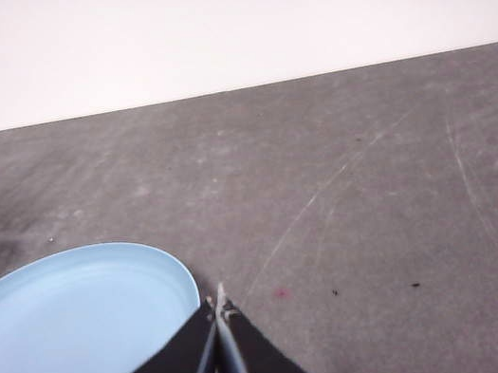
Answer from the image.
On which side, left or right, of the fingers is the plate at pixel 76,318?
Left, I think.

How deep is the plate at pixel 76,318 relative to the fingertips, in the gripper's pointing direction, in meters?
The plate at pixel 76,318: 0.162 meters.

